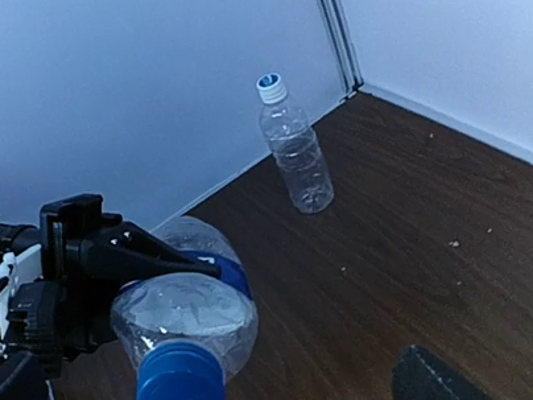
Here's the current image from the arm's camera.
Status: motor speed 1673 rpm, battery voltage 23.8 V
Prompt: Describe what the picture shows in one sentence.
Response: A black robotic gripper holds a clear plastic bottle over a dark wood-grain surface, with another clear bottle near the corner of two pale walls.

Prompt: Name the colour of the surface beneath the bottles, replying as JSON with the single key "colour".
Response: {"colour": "dark brown"}

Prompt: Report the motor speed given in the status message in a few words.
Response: 1673 rpm

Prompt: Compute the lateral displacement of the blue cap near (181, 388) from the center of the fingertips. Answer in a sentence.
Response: The side-to-side move that centers the gripper on the blue cap near (181, 388) is 12 mm left.

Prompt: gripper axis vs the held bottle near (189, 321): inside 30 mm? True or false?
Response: false

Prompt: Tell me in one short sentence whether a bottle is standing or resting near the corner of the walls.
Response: Yes, there is a clear bottle near the corner.

